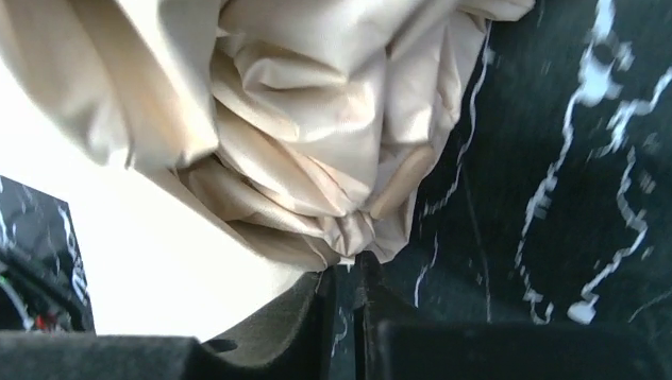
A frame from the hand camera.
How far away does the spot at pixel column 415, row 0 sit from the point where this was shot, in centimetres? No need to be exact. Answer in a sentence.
From the lens, the spot at pixel column 415, row 0 is about 9 centimetres away.
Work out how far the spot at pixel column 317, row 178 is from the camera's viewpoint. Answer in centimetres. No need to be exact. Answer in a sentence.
Seen from the camera, the spot at pixel column 317, row 178 lies at a depth of 11 centimetres.
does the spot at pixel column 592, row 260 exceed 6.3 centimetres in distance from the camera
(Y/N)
Y.
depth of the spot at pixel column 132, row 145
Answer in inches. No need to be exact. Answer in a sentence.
In camera coordinates, the spot at pixel column 132, row 145 has a depth of 4 inches.
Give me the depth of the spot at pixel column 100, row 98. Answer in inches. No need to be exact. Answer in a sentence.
The spot at pixel column 100, row 98 appears at a camera distance of 3 inches.
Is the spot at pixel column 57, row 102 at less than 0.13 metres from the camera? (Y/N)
Y.
